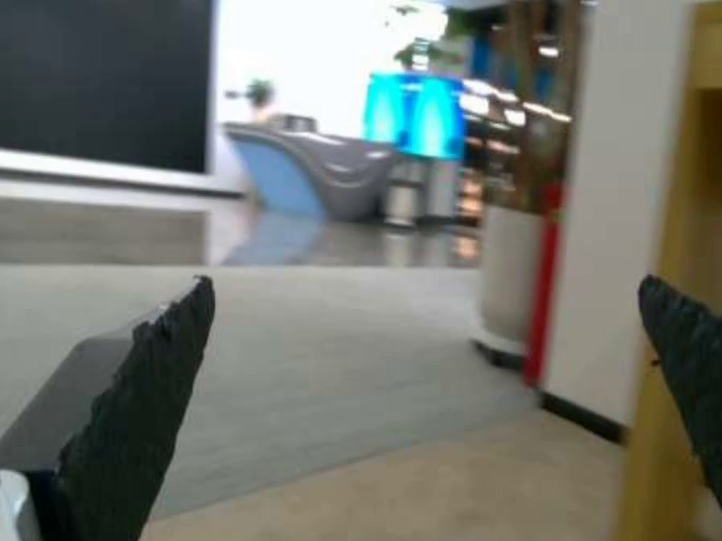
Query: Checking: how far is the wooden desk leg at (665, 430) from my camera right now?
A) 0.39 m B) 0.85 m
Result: B
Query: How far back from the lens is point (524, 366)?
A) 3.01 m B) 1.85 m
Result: B
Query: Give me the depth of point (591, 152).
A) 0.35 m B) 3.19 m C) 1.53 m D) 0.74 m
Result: C
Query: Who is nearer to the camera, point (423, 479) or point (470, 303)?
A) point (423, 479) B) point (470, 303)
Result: A
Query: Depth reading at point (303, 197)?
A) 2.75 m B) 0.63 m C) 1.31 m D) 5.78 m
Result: D
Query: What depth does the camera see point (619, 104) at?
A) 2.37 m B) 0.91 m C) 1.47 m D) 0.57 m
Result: C
